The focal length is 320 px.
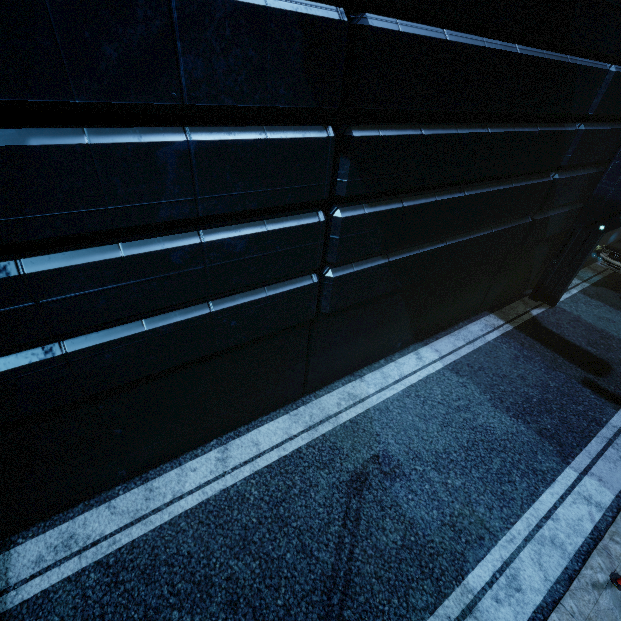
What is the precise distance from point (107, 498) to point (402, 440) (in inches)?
197

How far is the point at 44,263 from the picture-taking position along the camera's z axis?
2698 millimetres

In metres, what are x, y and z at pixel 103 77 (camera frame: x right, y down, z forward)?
(-1.47, -1.65, 2.25)

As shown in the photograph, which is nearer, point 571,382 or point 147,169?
point 147,169

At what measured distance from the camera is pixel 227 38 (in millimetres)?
2507

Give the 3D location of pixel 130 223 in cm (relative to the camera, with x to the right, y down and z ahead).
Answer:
(-162, -78, 286)

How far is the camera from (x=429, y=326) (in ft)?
26.6

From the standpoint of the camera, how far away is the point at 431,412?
6645 millimetres

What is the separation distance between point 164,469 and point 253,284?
364 cm

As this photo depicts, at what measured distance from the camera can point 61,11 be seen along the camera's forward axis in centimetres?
198

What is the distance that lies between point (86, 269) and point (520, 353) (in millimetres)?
9359

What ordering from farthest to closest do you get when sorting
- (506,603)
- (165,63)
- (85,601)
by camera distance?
(506,603) > (85,601) > (165,63)

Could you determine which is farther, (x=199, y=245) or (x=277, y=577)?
(x=277, y=577)

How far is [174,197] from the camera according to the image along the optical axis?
2939mm

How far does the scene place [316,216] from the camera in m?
4.02

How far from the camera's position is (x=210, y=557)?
4.42 meters

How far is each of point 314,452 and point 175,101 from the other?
5419 millimetres

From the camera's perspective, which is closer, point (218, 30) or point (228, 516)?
point (218, 30)

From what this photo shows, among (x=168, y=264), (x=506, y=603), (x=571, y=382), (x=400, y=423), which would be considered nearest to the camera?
(x=168, y=264)

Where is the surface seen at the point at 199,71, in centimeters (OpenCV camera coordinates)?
(-88, -190, 253)

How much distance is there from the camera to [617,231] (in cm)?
1299

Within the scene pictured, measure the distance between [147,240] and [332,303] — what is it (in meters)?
2.84

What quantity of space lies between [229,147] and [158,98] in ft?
2.18
